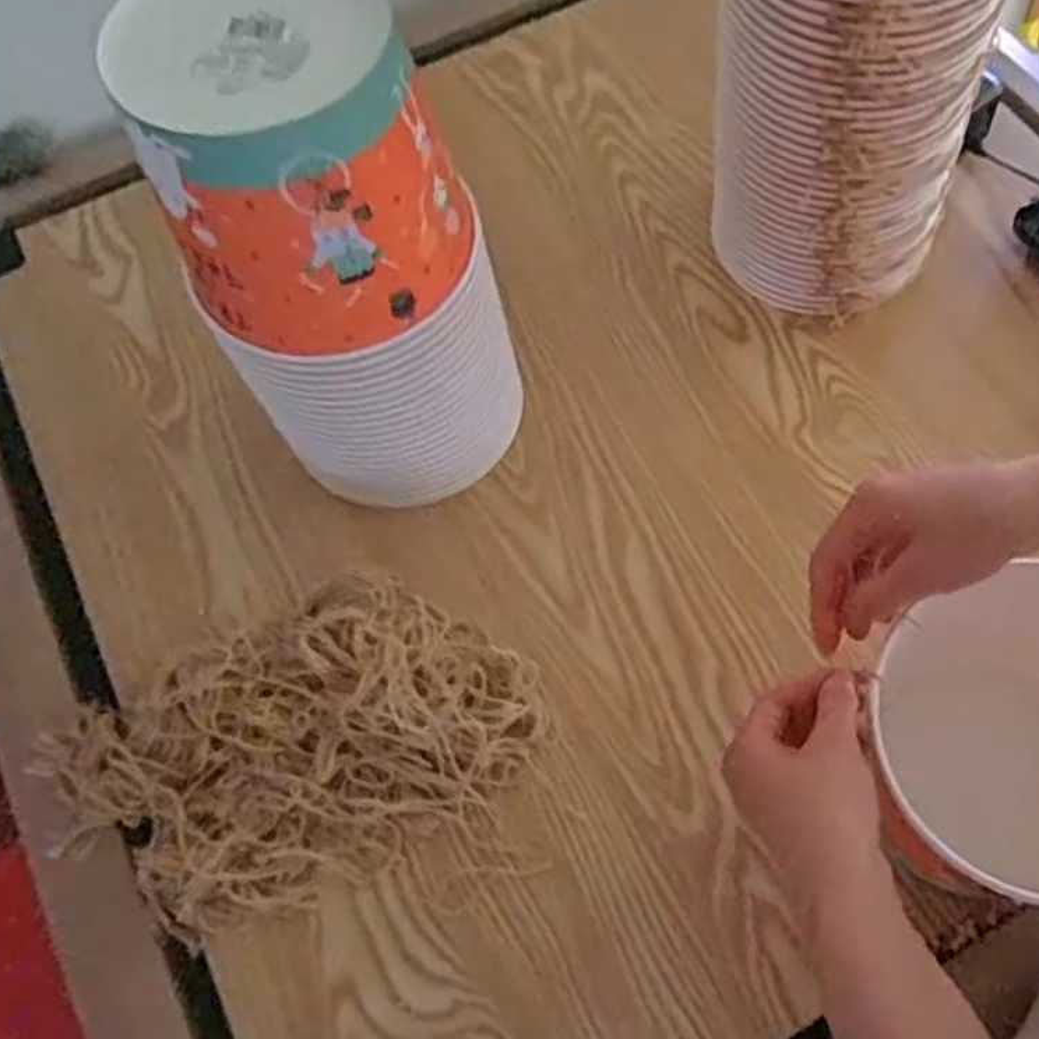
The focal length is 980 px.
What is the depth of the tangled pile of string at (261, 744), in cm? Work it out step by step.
Endpoints: (68, 845), (480, 633)
True size ~ 27.1 cm
Size in pixels = sqrt((480 - 68)**2 + (845 - 633)**2) = 463 px
Depth = focal length * true size / size in pixels = 980 * 27.1 / 463 = 57.4 cm
